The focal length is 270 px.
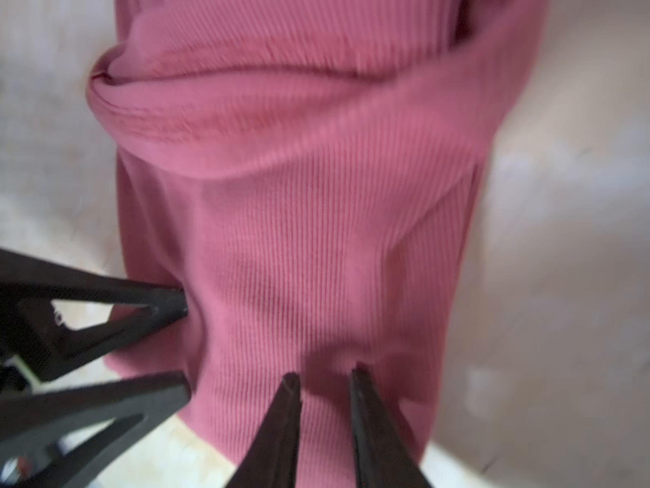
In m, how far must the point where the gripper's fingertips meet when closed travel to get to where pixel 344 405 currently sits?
0.013

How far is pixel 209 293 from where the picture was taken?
117mm

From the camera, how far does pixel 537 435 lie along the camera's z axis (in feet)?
0.272

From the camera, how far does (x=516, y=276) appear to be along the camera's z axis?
0.263ft

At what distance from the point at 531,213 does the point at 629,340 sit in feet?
0.124

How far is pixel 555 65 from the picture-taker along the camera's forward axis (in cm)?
7.0

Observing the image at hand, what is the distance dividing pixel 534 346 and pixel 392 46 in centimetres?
8.8

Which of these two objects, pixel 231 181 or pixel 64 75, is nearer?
pixel 231 181

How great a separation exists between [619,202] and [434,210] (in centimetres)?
4.3

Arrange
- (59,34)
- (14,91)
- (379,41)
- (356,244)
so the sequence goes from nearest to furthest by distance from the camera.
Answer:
(379,41) < (356,244) < (59,34) < (14,91)

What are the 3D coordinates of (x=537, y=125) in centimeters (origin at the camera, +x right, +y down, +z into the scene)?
(5.7, -3.0, 7.3)

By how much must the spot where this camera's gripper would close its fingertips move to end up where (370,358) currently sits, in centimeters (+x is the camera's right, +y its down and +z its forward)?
(1.7, -1.1, 0.1)

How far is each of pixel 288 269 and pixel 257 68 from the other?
62 millimetres

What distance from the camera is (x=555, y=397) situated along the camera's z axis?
0.262ft

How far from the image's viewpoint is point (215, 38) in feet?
0.273

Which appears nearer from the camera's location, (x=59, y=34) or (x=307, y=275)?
(x=307, y=275)

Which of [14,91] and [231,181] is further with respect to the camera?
[14,91]

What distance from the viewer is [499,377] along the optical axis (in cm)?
8.6

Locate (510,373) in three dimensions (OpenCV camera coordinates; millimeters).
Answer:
(56, 37, 84)

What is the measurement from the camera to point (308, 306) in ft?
0.335

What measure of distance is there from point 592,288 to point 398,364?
0.188 ft

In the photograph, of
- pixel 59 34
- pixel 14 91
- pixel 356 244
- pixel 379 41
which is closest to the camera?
pixel 379 41

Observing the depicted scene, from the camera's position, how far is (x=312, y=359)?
10.5cm

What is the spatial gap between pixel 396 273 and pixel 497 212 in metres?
0.034

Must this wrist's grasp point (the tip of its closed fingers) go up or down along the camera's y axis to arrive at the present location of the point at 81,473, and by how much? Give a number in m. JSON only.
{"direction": "down", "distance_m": 0.027}

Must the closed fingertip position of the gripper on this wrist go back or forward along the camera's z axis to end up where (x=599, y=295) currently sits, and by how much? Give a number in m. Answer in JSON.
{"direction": "back", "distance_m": 0.023}

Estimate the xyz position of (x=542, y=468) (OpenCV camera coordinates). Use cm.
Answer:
(6.5, 6.3, 8.3)
